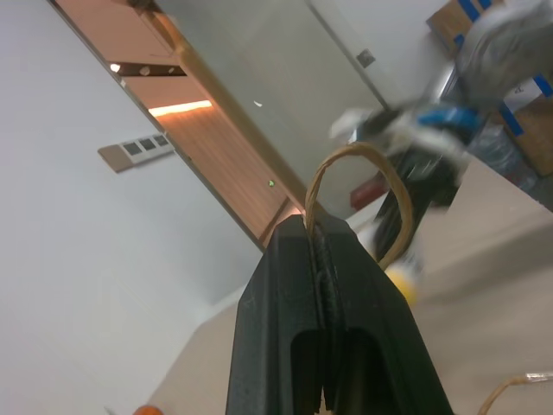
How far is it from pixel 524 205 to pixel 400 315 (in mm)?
416

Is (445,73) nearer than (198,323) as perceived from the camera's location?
Yes

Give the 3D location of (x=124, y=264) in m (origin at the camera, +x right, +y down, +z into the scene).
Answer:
(-0.389, 0.145, 0.873)

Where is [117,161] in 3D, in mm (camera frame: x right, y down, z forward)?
(-487, -146, 1040)

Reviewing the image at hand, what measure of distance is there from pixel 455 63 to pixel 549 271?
0.653 feet

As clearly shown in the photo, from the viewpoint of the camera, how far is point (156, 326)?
85.4 cm

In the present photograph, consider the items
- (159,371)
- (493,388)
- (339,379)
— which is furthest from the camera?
(159,371)

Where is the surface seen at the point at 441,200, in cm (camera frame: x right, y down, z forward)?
(14.4, -0.7, 29.6)

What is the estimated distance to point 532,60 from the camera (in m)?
0.27

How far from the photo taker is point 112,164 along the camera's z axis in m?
1.02

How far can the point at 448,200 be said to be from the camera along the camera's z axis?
299 millimetres

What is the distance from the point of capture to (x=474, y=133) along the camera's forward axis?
0.941ft

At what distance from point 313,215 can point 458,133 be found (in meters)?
0.25

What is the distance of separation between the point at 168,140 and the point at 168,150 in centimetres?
6.0

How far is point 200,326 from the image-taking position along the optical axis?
3.053ft

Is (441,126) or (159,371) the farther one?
(159,371)

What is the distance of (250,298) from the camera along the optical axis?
2.63 inches

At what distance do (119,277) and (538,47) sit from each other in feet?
2.90

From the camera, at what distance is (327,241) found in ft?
0.24

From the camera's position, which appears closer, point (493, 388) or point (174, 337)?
point (493, 388)

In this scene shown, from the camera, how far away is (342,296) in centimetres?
6.1

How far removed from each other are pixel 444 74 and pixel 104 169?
939 mm

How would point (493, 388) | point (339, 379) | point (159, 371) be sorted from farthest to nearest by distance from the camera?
point (159, 371) > point (493, 388) > point (339, 379)
